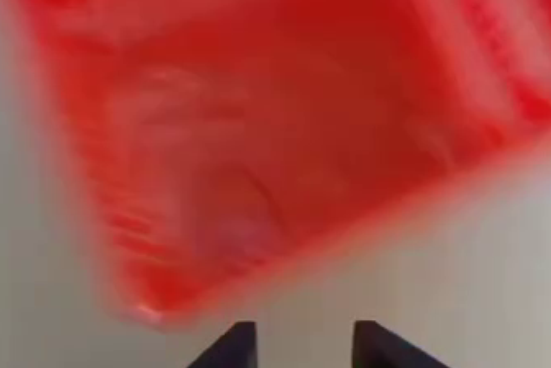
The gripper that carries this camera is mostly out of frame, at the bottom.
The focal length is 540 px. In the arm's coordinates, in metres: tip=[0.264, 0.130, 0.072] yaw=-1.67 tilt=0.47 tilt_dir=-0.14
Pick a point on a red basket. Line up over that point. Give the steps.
Red basket: pixel (282, 97)
Spot straight below the gripper: (292, 341)
Error right in the picture ≈ -0.004 m
Error up in the picture ≈ 0.091 m
Picture right, in the arm's axes = (cos(yaw), sin(yaw)) = (cos(-1.67), sin(-1.67)) = (-0.099, -0.995)
Picture up, in the arm's axes = (-sin(yaw), cos(yaw)) = (0.995, -0.099)
Move = error right × picture right + error up × picture up = -0.004 × (-0.099, -0.995) + 0.091 × (0.995, -0.099) = (0.091, -0.005) m
Target = tip + move = (0.264, 0.130) + (0.091, -0.005) = (0.355, 0.125) m
Distance to move = √(0.091² + (-0.005)²) = 0.091 m
Lined up to begin with (within 0.02 m)? 0.091 ≥ 0.02, so no
